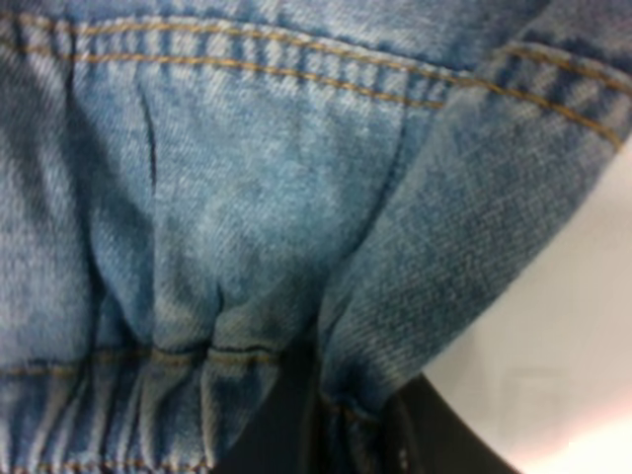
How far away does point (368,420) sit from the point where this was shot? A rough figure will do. 4 in
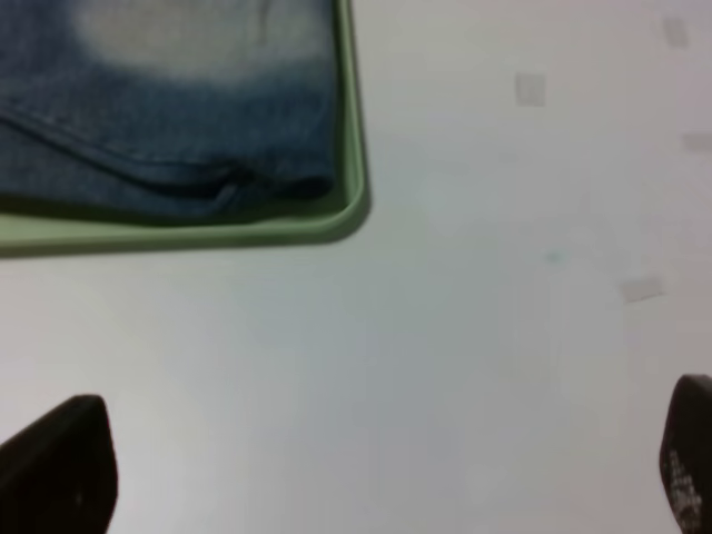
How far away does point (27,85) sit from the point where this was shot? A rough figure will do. 16 in
